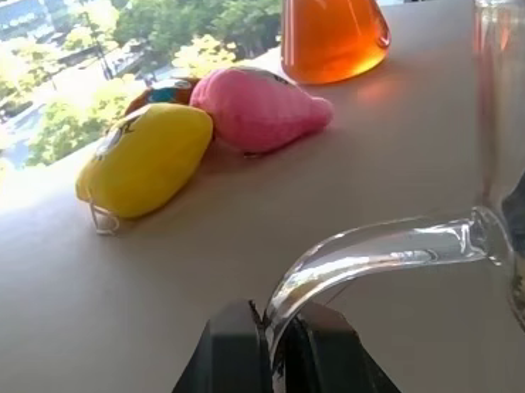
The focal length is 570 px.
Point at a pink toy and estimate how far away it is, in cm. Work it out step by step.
Location: (258, 111)
Opposite edges: (198, 83), (304, 135)
Size in the image = √((304 − 198)² + (135 − 83)²) = 118 px
Physical size ≈ 8.5 cm
Depth = focal length × physical size / size in the image = 570 × 8.5 / 118 = 41.1 cm
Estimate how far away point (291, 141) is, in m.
0.397
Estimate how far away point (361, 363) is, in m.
0.075
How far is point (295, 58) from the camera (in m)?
0.490
